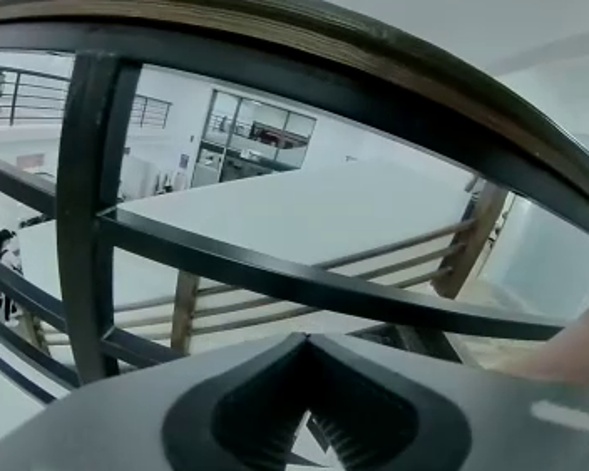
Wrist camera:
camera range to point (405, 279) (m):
1.830
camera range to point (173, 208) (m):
1.744
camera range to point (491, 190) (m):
1.509
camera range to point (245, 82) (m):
0.172
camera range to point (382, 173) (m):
1.626
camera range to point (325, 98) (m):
0.173
